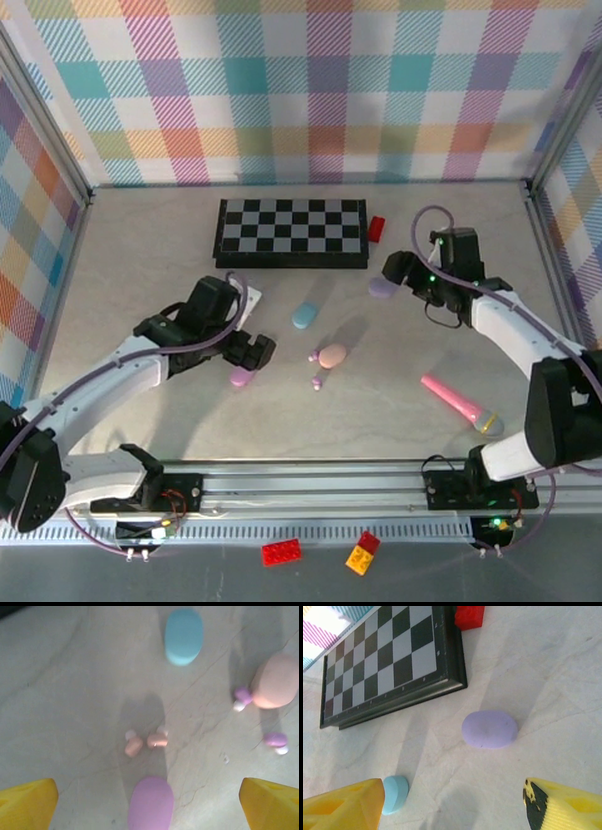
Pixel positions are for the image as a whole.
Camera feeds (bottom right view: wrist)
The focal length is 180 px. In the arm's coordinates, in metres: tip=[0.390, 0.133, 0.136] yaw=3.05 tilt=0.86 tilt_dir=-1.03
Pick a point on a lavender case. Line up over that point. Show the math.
Lavender case: pixel (490, 728)
Going straight down, the gripper lands at: (519, 770)
Offset right in the image ≈ -0.018 m
Offset up in the image ≈ 0.043 m
Image right, in the arm's axes = (cos(yaw), sin(yaw)) = (cos(3.05), sin(3.05)) = (-0.996, 0.091)
Image up, in the arm's axes = (-sin(yaw), cos(yaw)) = (-0.091, -0.996)
Move = offset right × image right + offset up × image up = -0.018 × (-0.996, 0.091) + 0.043 × (-0.091, -0.996) = (0.014, -0.044) m
Target = tip + move = (0.390, 0.133) + (0.014, -0.044) = (0.404, 0.089) m
Distance to move = √(0.014² + (-0.044)²) = 0.046 m
Lined up before the move (within 0.02 m)? 0.046 ≥ 0.02, so no
